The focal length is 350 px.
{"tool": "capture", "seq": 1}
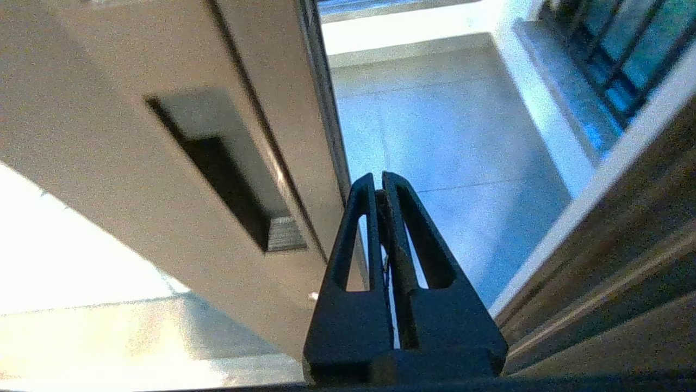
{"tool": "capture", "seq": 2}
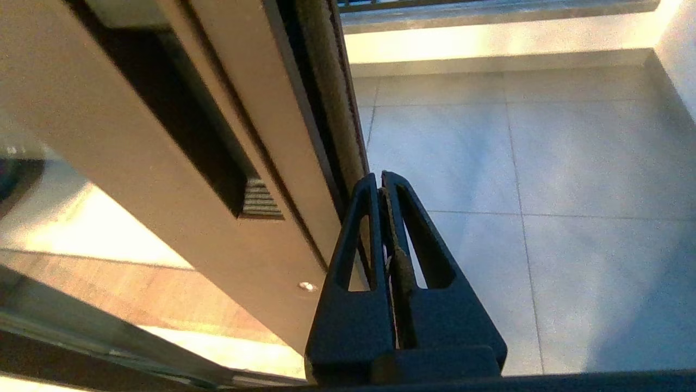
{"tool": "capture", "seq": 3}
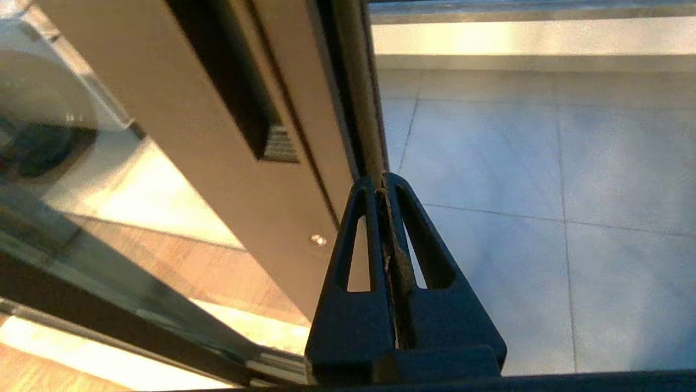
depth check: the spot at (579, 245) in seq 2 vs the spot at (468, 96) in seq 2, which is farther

spot at (468, 96) in seq 2

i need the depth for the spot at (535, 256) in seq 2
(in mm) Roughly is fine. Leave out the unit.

1087

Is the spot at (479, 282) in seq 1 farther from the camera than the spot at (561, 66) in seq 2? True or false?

False

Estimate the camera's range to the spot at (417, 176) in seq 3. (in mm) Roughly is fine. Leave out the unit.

1329

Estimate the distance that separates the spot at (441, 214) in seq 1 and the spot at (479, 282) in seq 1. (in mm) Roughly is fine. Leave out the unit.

262

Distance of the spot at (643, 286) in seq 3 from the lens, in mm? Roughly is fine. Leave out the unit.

974

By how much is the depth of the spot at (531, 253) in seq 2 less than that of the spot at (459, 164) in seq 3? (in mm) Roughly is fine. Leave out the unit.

221

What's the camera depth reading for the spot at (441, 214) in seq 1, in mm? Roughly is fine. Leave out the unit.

1238

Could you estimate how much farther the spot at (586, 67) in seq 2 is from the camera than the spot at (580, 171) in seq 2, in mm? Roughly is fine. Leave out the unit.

253

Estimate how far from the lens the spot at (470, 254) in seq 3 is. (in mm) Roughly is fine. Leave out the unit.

1121

